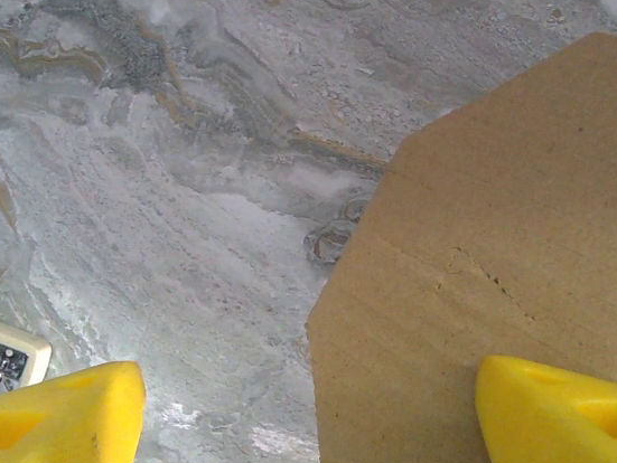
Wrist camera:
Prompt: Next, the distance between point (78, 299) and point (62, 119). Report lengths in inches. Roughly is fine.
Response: My estimate is 4 in.

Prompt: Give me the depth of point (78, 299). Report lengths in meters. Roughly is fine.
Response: Point (78, 299) sits about 0.25 m away.

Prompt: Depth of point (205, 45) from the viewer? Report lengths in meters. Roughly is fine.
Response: It's roughly 0.25 m from the lens.

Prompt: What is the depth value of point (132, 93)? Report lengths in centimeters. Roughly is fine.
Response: Somewhere near 25 cm.

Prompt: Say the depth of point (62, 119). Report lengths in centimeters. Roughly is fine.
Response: Its depth is about 25 cm.

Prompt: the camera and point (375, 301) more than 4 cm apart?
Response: yes

